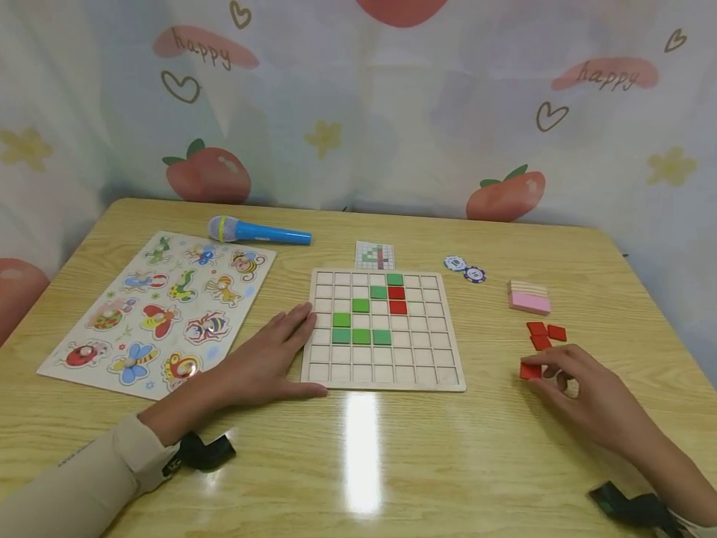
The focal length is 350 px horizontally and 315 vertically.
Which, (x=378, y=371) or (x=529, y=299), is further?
(x=529, y=299)

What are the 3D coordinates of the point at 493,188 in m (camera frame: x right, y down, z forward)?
(0.264, -0.176, 0.691)

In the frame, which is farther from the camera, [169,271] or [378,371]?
[169,271]

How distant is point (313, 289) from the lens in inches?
22.07

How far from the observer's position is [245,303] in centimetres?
52.7

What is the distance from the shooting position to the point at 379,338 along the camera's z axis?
511 mm

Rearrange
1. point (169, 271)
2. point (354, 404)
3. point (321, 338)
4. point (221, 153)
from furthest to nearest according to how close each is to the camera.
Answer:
point (221, 153) → point (169, 271) → point (321, 338) → point (354, 404)

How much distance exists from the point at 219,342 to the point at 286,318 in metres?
0.10

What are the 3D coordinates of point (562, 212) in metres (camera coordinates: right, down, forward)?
(0.422, -0.129, 0.733)

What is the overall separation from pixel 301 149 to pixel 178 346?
1.297 ft

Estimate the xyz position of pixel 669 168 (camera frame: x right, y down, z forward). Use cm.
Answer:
(51.6, -18.6, 59.3)

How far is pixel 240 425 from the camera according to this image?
1.380 ft

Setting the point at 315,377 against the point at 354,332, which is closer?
the point at 315,377

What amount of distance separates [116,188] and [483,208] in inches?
28.87

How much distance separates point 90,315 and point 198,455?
0.28 meters

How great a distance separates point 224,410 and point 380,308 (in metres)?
0.26

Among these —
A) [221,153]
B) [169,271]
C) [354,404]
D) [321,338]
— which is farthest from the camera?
[221,153]

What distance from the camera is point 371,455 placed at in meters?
0.40

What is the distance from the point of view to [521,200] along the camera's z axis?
2.392ft

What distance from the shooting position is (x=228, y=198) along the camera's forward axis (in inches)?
28.14

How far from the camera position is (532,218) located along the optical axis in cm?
76.1

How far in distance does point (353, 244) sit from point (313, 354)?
24.6 centimetres

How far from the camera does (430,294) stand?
573 mm
